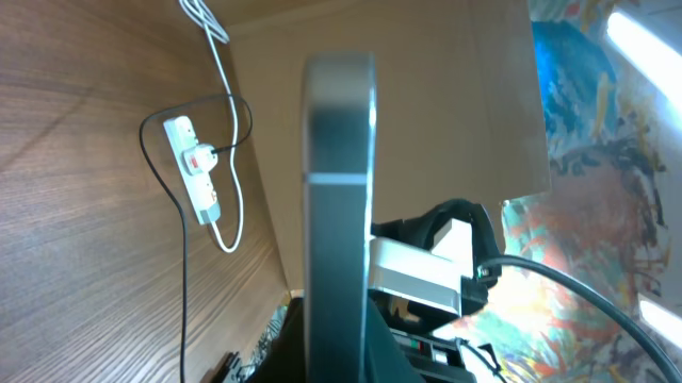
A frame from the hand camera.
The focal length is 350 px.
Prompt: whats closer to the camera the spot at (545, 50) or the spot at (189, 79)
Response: The spot at (189, 79)

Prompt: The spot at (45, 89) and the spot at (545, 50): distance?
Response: 2.47 metres

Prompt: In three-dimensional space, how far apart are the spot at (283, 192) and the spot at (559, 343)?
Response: 2.46 metres

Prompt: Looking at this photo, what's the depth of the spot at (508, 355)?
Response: 2.50 metres

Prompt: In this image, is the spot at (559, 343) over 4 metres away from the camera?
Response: No

